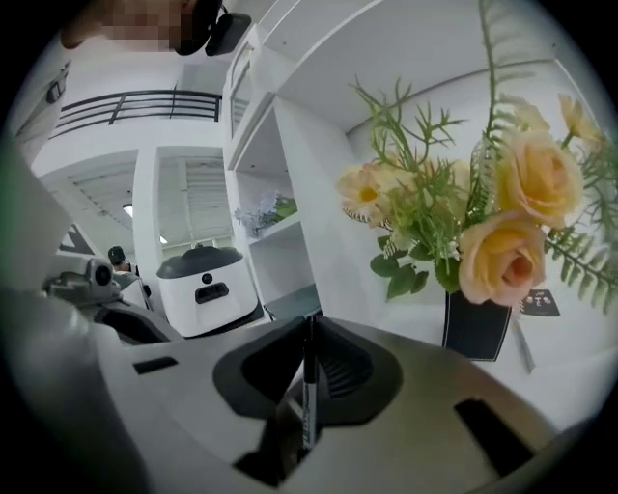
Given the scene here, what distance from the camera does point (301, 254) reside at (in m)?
0.528

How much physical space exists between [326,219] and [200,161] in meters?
2.525

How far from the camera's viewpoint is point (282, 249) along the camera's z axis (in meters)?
0.476

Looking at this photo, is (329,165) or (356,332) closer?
(356,332)

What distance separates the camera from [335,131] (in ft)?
1.043

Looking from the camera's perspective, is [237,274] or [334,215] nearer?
[334,215]

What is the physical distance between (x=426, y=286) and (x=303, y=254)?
39.4cm

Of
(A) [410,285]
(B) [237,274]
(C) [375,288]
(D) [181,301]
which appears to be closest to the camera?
(A) [410,285]

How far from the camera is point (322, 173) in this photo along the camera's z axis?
248 millimetres

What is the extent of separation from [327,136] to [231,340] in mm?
383

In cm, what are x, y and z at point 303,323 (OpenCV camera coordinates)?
(-0.6, 5.8, 10.1)

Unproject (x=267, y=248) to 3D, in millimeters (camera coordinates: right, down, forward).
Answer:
(-136, 7, 443)

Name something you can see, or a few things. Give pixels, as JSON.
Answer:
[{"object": "thin black pen", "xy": [309, 378]}]

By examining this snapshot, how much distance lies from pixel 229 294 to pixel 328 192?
0.720 metres

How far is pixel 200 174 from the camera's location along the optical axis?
1.950 metres

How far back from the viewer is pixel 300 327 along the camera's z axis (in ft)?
0.320

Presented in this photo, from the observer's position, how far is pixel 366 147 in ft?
1.125

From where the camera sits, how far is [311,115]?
262 millimetres
